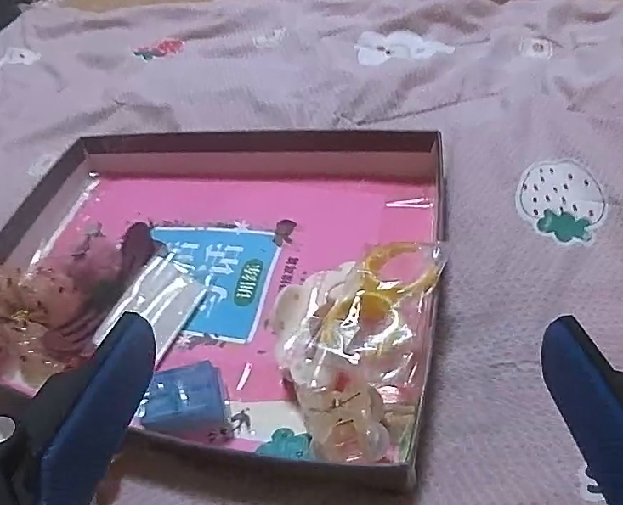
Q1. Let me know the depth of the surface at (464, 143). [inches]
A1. That's 14.2 inches.

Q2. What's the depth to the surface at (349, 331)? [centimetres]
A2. Close to 24.5 centimetres.

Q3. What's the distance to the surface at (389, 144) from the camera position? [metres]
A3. The surface at (389, 144) sits about 0.349 metres away.

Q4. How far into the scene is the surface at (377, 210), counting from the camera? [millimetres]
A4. Close to 343 millimetres.

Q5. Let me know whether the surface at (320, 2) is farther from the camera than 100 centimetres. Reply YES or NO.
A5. NO

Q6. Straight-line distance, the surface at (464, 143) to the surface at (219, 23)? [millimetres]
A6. 381 millimetres

